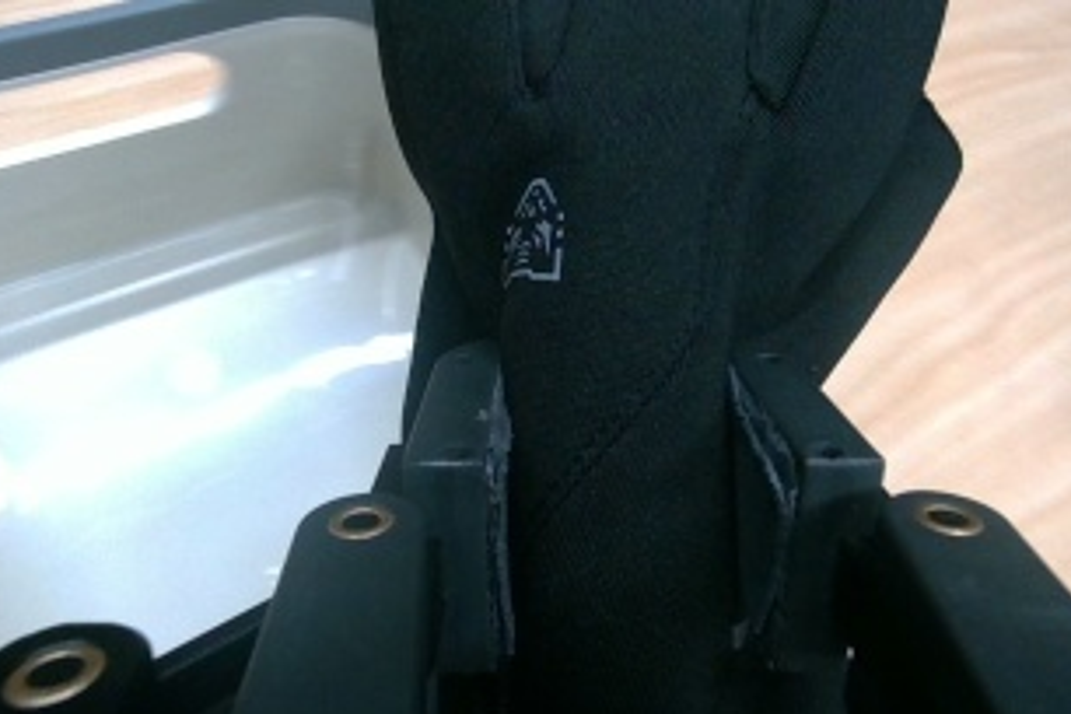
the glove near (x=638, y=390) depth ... 9.4 centimetres
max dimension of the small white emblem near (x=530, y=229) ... 1.3 centimetres
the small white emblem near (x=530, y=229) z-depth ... 9.7 centimetres
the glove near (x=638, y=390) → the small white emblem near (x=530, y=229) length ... 2.5 centimetres
